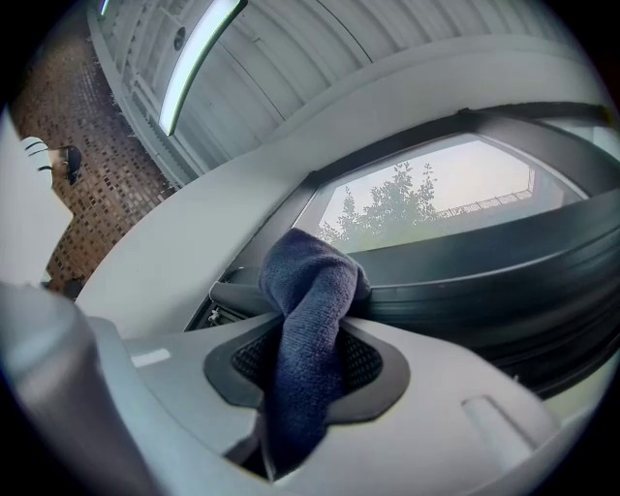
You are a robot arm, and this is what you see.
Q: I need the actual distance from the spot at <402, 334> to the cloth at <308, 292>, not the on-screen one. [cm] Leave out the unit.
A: 6.3
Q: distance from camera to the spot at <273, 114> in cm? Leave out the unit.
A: 88.7
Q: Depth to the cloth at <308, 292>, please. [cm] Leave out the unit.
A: 9.7
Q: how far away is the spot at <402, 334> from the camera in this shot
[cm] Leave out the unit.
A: 6.6
